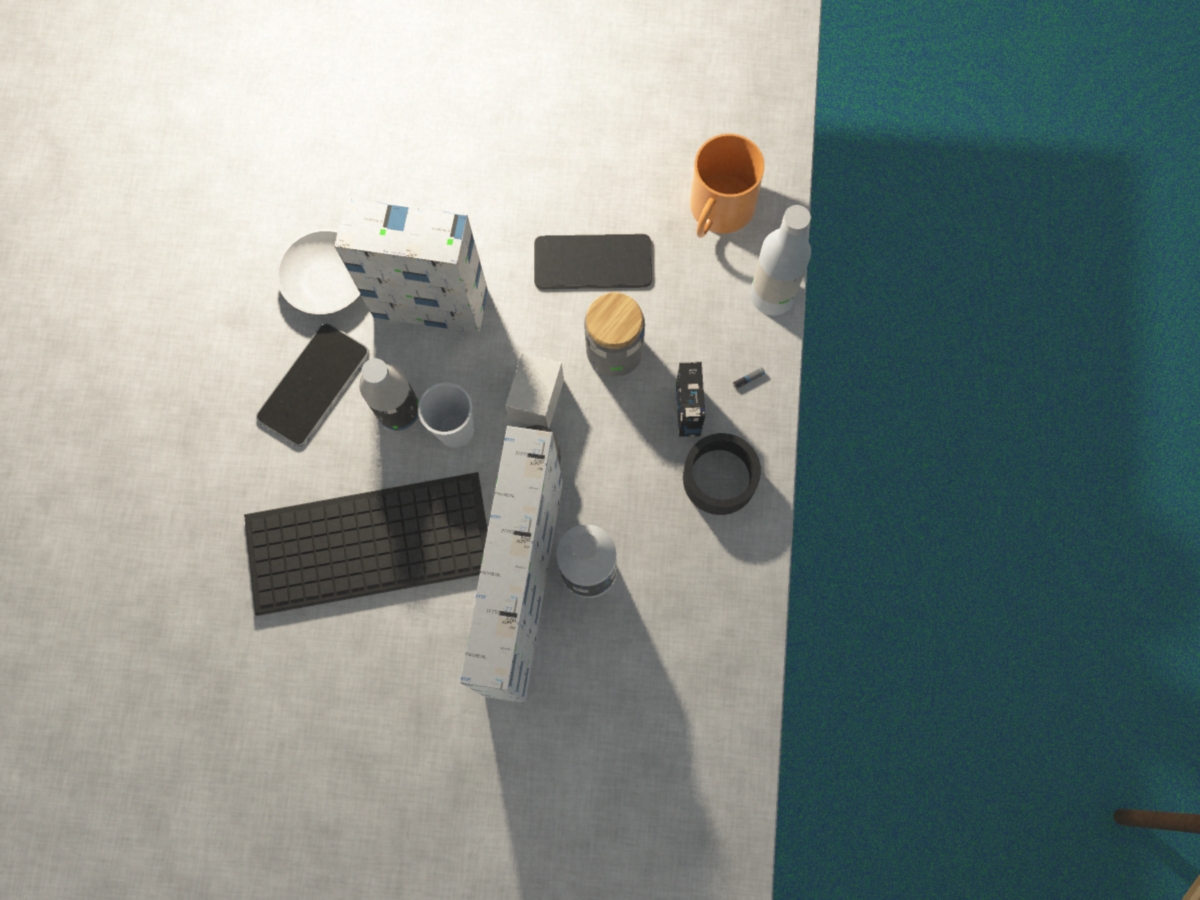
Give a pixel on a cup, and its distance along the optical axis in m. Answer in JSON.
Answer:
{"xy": [447, 414], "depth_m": 1.552}

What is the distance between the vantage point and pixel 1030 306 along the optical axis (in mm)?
2280

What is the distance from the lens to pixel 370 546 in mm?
1503

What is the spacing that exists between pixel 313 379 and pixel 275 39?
523 mm

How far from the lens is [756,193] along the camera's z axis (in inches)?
61.12

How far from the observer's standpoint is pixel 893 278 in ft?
7.54

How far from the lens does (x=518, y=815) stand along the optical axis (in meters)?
1.43

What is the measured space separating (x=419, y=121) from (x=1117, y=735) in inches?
60.76

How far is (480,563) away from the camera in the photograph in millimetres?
1495

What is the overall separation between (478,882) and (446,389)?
591 millimetres

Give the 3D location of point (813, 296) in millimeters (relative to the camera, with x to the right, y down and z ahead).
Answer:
(409, -294, 2292)

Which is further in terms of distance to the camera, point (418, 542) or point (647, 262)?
point (647, 262)

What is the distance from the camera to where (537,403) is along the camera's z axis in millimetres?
1496

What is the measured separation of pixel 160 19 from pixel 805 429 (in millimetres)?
1271

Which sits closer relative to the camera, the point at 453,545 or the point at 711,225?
the point at 453,545

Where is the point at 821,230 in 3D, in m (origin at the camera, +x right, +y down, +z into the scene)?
(0.430, -0.426, 2.328)

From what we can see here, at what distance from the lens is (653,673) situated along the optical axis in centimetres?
147.3

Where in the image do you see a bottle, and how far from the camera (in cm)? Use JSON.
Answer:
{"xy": [587, 561], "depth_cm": 135.9}
